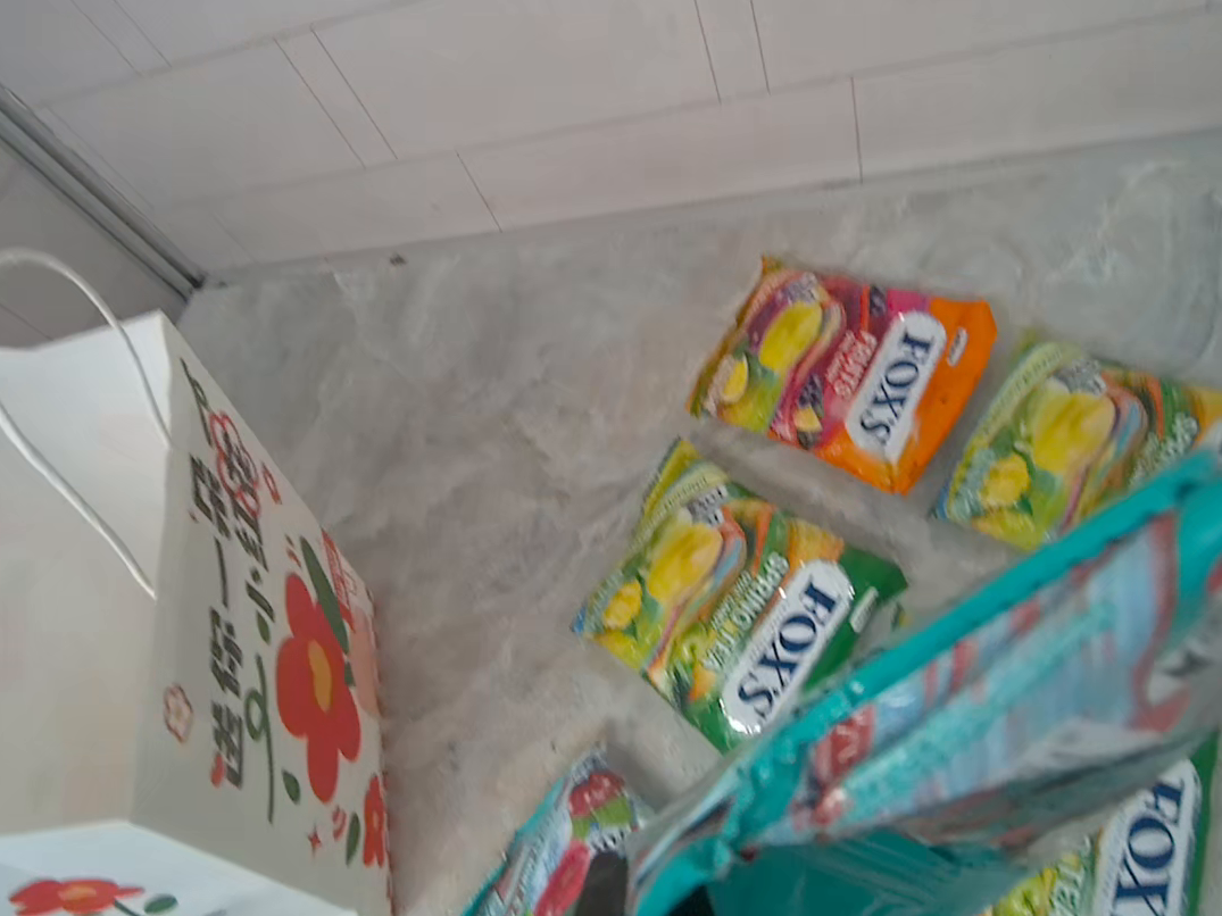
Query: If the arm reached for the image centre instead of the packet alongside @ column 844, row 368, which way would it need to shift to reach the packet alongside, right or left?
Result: Right.
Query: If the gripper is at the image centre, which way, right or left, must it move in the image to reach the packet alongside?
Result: Right.
